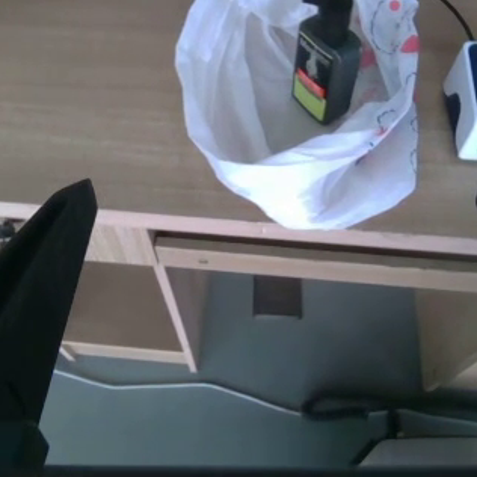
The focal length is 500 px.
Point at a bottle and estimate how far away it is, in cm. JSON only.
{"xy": [331, 46], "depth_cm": 43.7}
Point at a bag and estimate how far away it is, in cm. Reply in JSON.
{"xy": [323, 175], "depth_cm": 41.1}
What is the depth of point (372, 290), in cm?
114.7
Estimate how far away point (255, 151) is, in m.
0.471
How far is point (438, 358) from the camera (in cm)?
93.9
